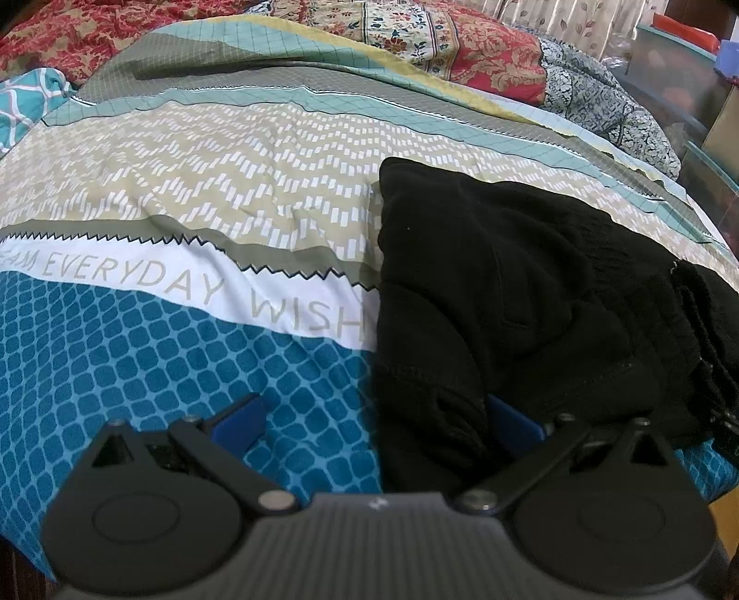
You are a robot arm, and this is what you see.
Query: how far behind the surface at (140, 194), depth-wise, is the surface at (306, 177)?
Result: 0.061 meters
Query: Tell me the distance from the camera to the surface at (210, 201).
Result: 0.198 meters
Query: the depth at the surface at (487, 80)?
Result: 0.527 meters
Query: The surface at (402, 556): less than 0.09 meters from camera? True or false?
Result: true
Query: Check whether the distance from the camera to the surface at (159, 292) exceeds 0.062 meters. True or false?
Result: true
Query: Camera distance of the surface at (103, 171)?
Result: 0.201 meters
